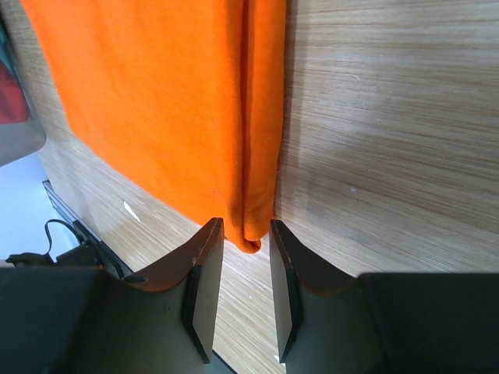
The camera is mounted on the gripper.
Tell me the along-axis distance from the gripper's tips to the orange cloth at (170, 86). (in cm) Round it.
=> 6 cm.
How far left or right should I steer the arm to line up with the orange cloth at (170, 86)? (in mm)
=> Left by 40 mm.
